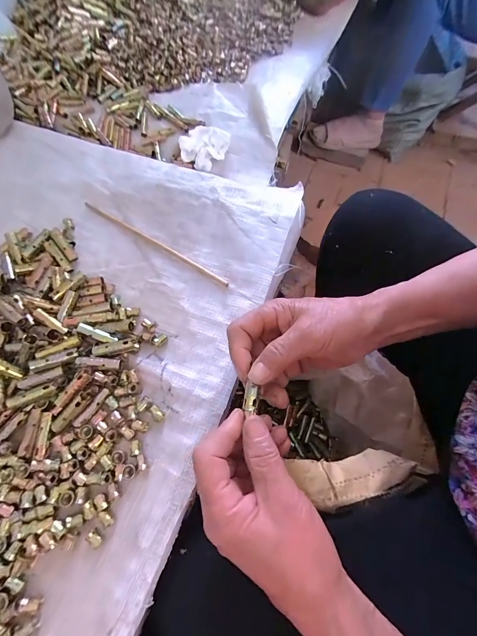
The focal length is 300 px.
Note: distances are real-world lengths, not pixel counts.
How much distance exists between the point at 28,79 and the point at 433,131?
49.90 inches

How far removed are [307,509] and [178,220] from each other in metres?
0.322

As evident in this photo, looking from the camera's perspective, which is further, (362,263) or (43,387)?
(362,263)

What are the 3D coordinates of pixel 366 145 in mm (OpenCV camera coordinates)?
(457, -619, 1087)

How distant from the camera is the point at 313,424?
20.27 inches

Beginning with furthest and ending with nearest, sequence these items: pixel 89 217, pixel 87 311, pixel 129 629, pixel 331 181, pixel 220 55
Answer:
pixel 331 181, pixel 220 55, pixel 89 217, pixel 87 311, pixel 129 629

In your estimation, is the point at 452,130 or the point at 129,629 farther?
the point at 452,130

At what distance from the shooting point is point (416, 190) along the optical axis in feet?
3.943

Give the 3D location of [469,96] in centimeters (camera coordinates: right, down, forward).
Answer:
(84.1, -80.5, 110.5)

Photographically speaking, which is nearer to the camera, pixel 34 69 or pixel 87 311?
pixel 87 311

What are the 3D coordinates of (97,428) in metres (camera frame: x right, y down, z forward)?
(-0.129, 0.101, 0.277)

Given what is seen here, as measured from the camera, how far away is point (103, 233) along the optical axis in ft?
1.234

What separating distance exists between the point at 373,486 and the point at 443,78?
132.1cm

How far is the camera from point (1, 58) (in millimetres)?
506

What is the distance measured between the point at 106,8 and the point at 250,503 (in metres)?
0.797

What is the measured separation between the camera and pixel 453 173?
45.95 inches

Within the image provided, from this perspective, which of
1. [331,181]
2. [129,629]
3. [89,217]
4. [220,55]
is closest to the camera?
[129,629]

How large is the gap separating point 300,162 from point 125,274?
0.968m

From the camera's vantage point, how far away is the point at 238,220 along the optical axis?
0.352 m

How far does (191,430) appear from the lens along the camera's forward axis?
27.8 cm

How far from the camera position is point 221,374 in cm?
29.9

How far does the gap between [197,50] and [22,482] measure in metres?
0.657

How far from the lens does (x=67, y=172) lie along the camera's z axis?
1.326 feet
